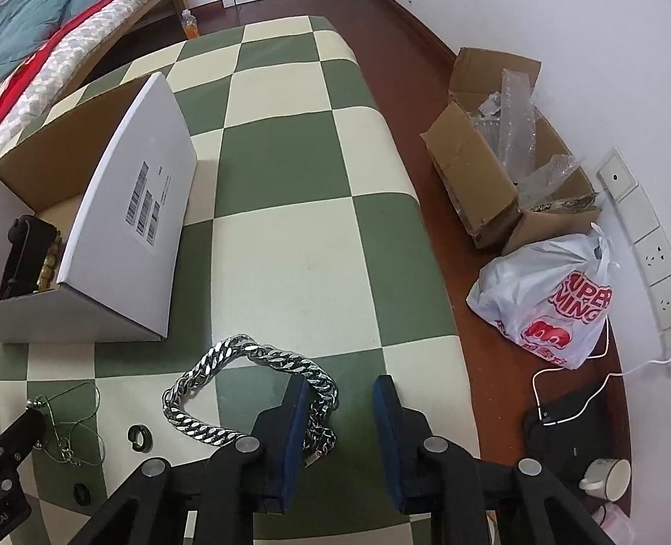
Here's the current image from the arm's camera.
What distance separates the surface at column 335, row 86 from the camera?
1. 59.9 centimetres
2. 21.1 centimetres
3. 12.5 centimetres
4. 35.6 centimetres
2
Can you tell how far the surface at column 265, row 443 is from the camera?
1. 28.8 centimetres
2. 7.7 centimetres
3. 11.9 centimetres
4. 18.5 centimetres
2
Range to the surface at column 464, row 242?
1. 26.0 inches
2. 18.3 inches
1
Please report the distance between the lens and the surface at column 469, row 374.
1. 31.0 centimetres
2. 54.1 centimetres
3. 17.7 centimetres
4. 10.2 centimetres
2
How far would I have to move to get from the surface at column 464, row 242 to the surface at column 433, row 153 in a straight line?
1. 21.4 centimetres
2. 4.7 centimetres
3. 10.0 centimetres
1
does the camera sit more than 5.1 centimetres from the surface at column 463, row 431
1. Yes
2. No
1
